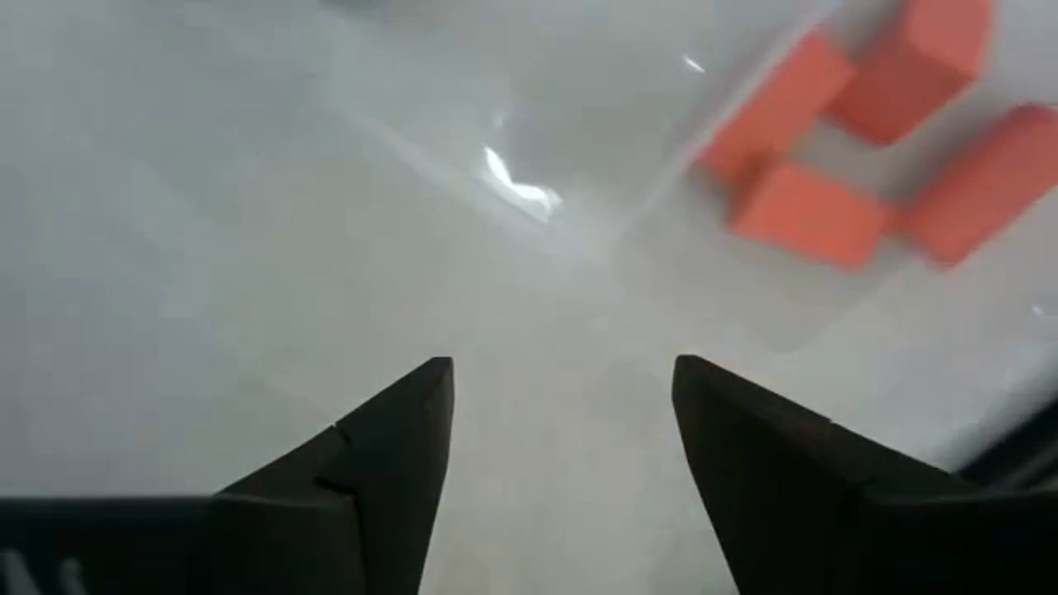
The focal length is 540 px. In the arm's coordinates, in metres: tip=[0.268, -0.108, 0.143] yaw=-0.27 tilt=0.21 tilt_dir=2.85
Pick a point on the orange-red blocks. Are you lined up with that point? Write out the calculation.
Orange-red blocks: at (814, 215)
Where the gripper would land: (616, 228)
Error right in the image ≈ 0.076 m
Error up in the image ≈ 0.013 m
Image right, in the arm's axes = (cos(yaw), sin(yaw)) = (cos(-0.27), sin(-0.27)) = (0.964, -0.267)
Image up, in the arm's axes = (-sin(yaw), cos(yaw)) = (0.267, 0.964)
Move = error right × image right + error up × image up = 0.076 × (0.964, -0.267) + 0.013 × (0.267, 0.964) = (0.077, -0.008) m
Goal = tip + move = (0.268, -0.108) + (0.077, -0.008) = (0.345, -0.116) m
Distance to move = √(0.077² + (-0.008)²) = 0.077 m
Lined up (within 0.02 m)? 0.077 ≥ 0.02, so no
